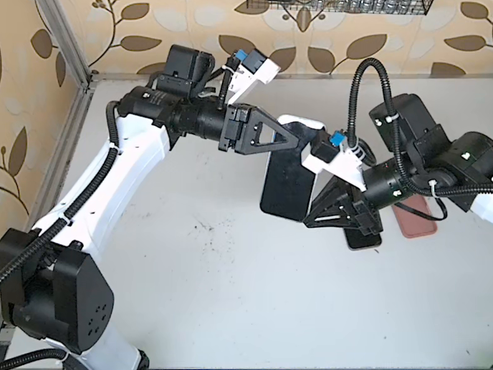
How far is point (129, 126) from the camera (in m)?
0.55
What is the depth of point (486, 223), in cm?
51.3
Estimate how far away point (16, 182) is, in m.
0.97
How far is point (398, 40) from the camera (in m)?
1.17
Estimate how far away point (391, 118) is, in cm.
55.9
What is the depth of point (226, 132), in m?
0.62
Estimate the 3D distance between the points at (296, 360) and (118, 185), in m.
0.50
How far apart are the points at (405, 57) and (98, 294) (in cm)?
97.5
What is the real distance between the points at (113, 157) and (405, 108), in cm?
34.8
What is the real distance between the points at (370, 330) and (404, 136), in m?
0.52
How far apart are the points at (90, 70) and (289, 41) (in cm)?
55.9
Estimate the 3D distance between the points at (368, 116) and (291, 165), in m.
0.14
